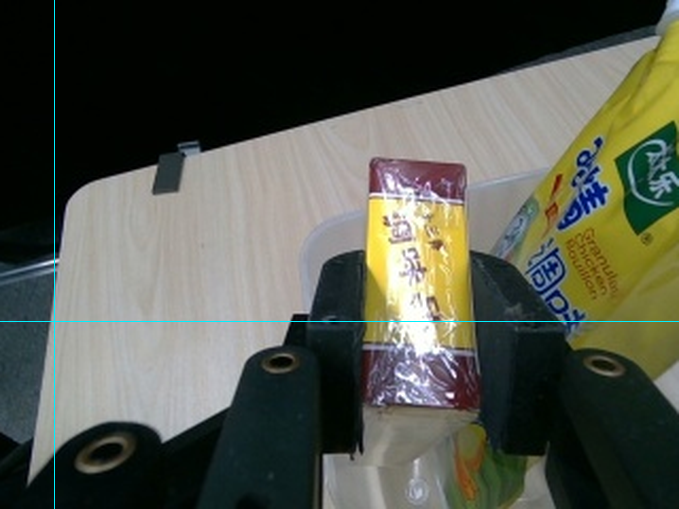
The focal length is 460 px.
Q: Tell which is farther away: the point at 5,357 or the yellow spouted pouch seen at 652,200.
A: The point at 5,357.
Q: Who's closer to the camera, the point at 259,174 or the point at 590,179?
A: The point at 590,179.
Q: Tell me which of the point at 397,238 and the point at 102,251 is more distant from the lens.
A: The point at 102,251.
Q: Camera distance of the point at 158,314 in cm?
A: 32.2cm.
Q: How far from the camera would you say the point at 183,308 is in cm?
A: 32.1cm.
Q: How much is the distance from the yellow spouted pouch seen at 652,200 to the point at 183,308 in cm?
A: 28.2cm.
